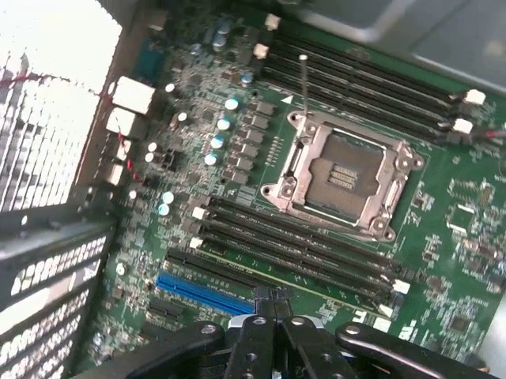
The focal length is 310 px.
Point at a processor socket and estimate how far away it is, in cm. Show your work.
Pixel: (343, 179)
Edges: (288, 157), (399, 198)
Apparent span = √((399 - 288)² + (198 - 157)²) = 118 px
Real span ≈ 8.5 cm
Distance = focal length × real span / apparent span = 310 × 8.5 / 118 = 22.3 cm
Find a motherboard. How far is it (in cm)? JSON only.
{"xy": [357, 199], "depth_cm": 22.2}
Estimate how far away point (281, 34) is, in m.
0.216
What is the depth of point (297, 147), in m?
0.221
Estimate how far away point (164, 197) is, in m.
0.222
